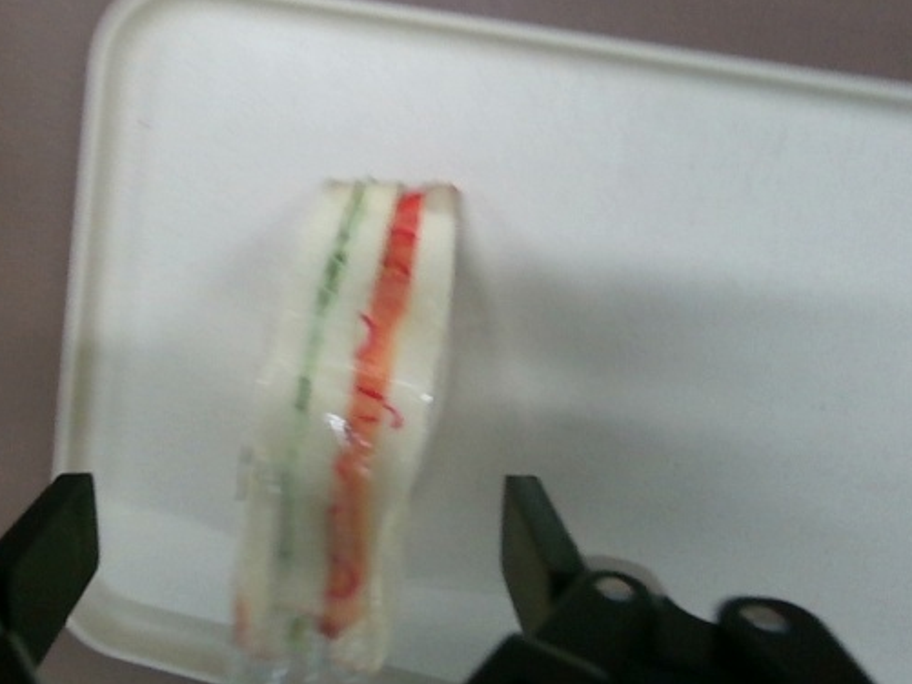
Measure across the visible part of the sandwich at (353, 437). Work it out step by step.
Physical size ~ 4.9 cm
Edges: (253, 415), (422, 453)
Size in pixels = sqrt((422 - 253)**2 + (453 - 415)**2) = 173 px
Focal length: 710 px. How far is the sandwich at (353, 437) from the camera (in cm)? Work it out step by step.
Depth = focal length * physical size / size in pixels = 710 * 4.9 / 173 = 20.1 cm
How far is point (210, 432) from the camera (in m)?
0.273
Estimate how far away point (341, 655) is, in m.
0.205
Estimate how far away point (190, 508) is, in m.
0.279
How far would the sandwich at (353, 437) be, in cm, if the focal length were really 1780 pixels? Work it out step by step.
Depth = focal length * physical size / size in pixels = 1780 * 4.9 / 173 = 50.4 cm
